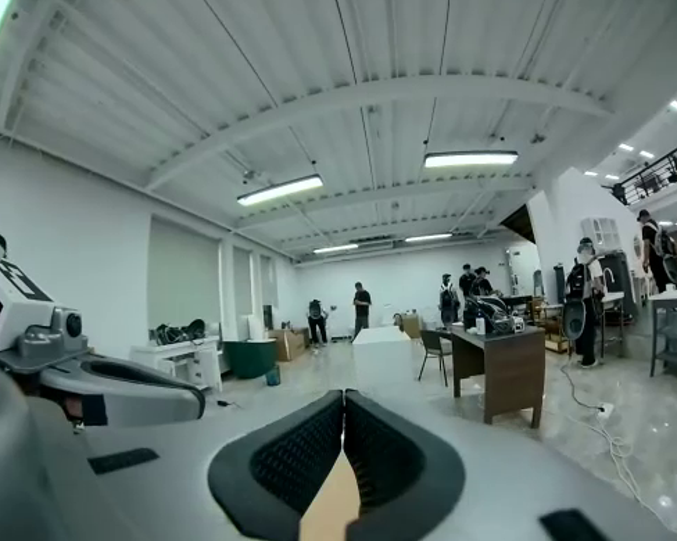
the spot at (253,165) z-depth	8 ft.
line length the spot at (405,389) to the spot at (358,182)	10 ft.
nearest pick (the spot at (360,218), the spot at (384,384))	The spot at (384,384).
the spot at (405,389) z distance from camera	7 ft.
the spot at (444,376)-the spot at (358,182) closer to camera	The spot at (444,376).
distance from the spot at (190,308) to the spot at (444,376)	12 ft.
